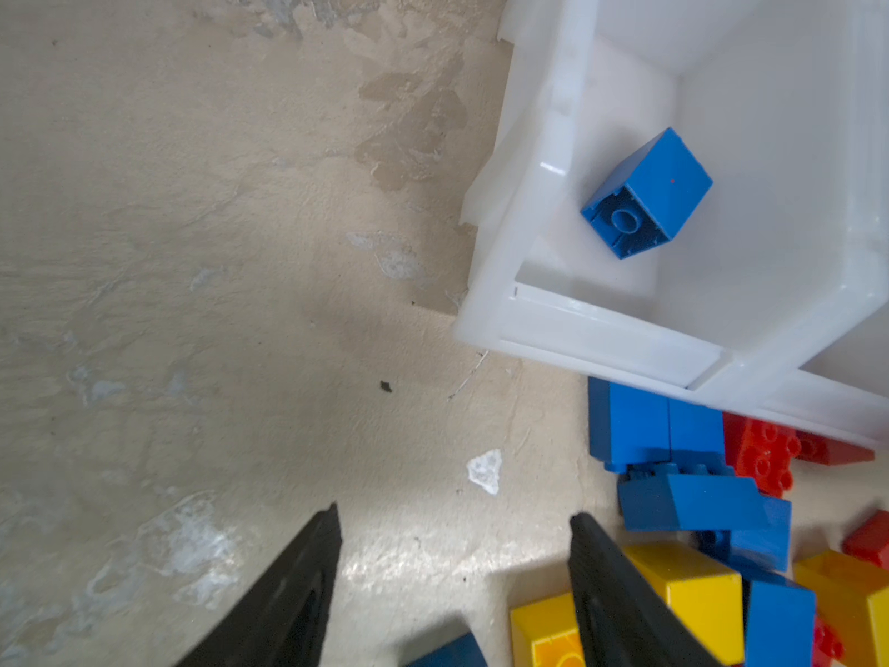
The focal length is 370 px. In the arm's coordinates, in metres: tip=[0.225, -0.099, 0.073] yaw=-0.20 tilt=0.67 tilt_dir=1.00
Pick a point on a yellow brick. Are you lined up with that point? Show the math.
Yellow brick: pixel (864, 598)
Spot straight below the gripper: (412, 481)
Error right in the picture ≈ 0.213 m
Error up in the picture ≈ -0.058 m
Picture right, in the arm's axes = (cos(yaw), sin(yaw)) = (cos(-0.20), sin(-0.20)) = (0.980, -0.199)
Picture up, in the arm's axes = (-sin(yaw), cos(yaw)) = (0.199, 0.980)
Move = error right × picture right + error up × picture up = 0.213 × (0.980, -0.199) + (-0.058) × (0.199, 0.980) = (0.197, -0.099) m
Goal = tip + move = (0.225, -0.099) + (0.197, -0.099) = (0.422, -0.198) m
Length of the move = √(0.197² + (-0.099)²) = 0.220 m
Lined up (within 0.02 m)? 0.220 ≥ 0.02, so no
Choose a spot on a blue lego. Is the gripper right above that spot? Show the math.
Blue lego: pixel (642, 204)
Spot straight below the gripper: (412, 481)
Error right in the picture ≈ 0.090 m
Error up in the picture ≈ 0.107 m
Picture right, in the arm's axes = (cos(yaw), sin(yaw)) = (cos(-0.20), sin(-0.20)) = (0.980, -0.199)
Picture up, in the arm's axes = (-sin(yaw), cos(yaw)) = (0.199, 0.980)
Move = error right × picture right + error up × picture up = 0.090 × (0.980, -0.199) + 0.107 × (0.199, 0.980) = (0.109, 0.087) m
Goal = tip + move = (0.225, -0.099) + (0.109, 0.087) = (0.334, -0.012) m
Length of the move = √(0.109² + 0.087²) = 0.139 m
Lined up (within 0.02 m)? 0.139 ≥ 0.02, so no
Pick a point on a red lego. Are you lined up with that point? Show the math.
Red lego: pixel (760, 443)
Spot straight below the gripper: (412, 481)
Error right in the picture ≈ 0.169 m
Error up in the picture ≈ 0.010 m
Picture right, in the arm's axes = (cos(yaw), sin(yaw)) = (cos(-0.20), sin(-0.20)) = (0.980, -0.199)
Picture up, in the arm's axes = (-sin(yaw), cos(yaw)) = (0.199, 0.980)
Move = error right × picture right + error up × picture up = 0.169 × (0.980, -0.199) + 0.010 × (0.199, 0.980) = (0.168, -0.024) m
Goal = tip + move = (0.225, -0.099) + (0.168, -0.024) = (0.393, -0.123) m
Length of the move = √(0.168² + (-0.024)²) = 0.170 m
Lined up (within 0.02 m)? 0.170 ≥ 0.02, so no
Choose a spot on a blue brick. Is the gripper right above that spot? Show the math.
Blue brick: pixel (627, 413)
Spot straight below the gripper: (412, 481)
Error right in the picture ≈ 0.095 m
Error up in the picture ≈ 0.024 m
Picture right, in the arm's axes = (cos(yaw), sin(yaw)) = (cos(-0.20), sin(-0.20)) = (0.980, -0.199)
Picture up, in the arm's axes = (-sin(yaw), cos(yaw)) = (0.199, 0.980)
Move = error right × picture right + error up × picture up = 0.095 × (0.980, -0.199) + 0.024 × (0.199, 0.980) = (0.098, 0.005) m
Goal = tip + move = (0.225, -0.099) + (0.098, 0.005) = (0.323, -0.094) m
Length of the move = √(0.098² + 0.005²) = 0.098 m
Lined up (within 0.02 m)? 0.098 ≥ 0.02, so no
